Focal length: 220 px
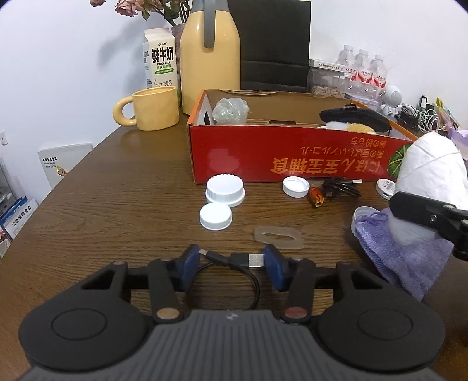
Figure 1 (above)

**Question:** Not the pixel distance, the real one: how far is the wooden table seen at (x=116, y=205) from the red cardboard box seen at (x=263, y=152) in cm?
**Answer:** Estimated: 17.0 centimetres.

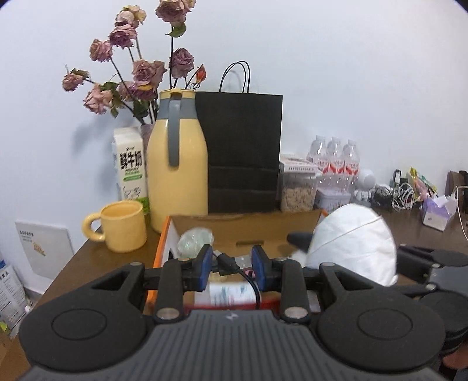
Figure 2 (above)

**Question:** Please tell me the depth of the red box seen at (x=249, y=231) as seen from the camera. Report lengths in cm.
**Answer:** It's 43.8 centimetres away.

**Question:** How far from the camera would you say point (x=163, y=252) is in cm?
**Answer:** That's 29.4 centimetres.

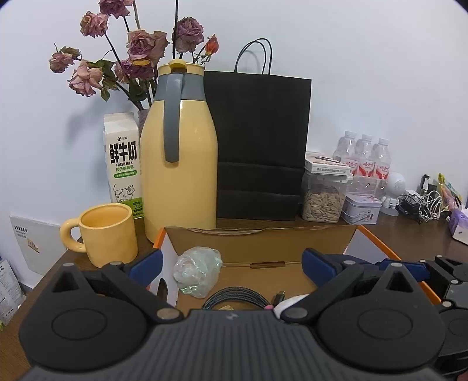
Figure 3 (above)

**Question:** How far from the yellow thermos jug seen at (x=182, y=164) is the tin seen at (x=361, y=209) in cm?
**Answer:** roughly 43.8 centimetres

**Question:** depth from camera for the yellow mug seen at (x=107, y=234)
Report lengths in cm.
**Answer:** Looks like 27.7 centimetres.

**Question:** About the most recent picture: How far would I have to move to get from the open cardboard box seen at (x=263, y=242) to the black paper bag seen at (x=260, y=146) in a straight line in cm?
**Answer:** They're about 22.0 centimetres apart.

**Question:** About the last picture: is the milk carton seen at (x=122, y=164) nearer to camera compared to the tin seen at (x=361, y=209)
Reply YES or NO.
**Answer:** YES

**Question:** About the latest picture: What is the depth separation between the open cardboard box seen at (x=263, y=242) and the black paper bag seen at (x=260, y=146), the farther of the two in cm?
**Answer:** 13.2 centimetres more distance.

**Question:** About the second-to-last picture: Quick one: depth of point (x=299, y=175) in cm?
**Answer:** 56.1 centimetres from the camera.

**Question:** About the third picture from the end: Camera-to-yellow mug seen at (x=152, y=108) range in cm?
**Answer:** Around 37.6 centimetres.

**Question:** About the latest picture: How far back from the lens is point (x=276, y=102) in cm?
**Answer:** 42.3 centimetres.

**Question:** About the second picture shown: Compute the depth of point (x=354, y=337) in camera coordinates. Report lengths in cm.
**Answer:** Estimated at 4.3 centimetres.

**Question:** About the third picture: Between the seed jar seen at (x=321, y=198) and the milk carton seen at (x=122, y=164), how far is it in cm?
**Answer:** Around 44.3 centimetres, point to point.

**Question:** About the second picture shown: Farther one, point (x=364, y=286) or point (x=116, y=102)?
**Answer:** Point (x=116, y=102) is deeper.

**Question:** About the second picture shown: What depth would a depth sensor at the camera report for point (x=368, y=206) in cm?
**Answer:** Maybe 67.8 centimetres.

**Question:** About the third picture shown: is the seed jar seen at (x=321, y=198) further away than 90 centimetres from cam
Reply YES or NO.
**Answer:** NO

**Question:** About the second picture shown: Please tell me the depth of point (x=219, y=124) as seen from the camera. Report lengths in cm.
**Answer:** I'd estimate 54.9 centimetres.

